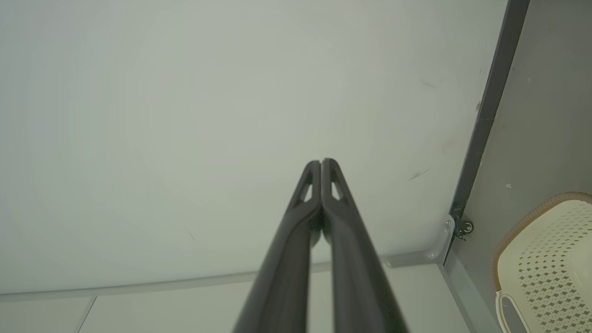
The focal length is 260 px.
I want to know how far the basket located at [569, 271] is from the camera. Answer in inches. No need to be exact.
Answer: It's about 17 in away.
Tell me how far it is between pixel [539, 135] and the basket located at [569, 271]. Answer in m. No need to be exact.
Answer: 0.25 m or so.
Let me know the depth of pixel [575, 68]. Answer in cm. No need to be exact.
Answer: About 38 cm.
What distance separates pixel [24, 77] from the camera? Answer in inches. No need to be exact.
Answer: Pixel [24, 77] sits about 18 in away.
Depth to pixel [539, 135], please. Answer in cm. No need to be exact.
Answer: Approximately 47 cm.
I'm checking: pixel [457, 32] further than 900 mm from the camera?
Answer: nope
